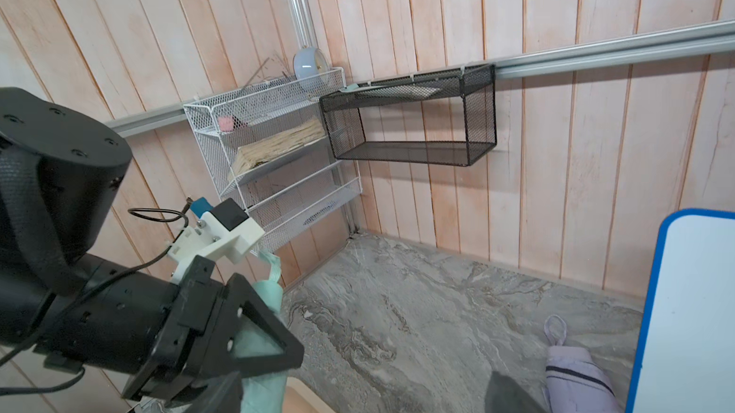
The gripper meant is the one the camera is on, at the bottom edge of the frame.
For alignment with the blue-framed whiteboard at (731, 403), what lateral step should the arm take in metres? -> right by 0.305
From the fingertips, how far forward (along the gripper axis) is the blue-framed whiteboard in metres? Leave out the unit. -> 0.110
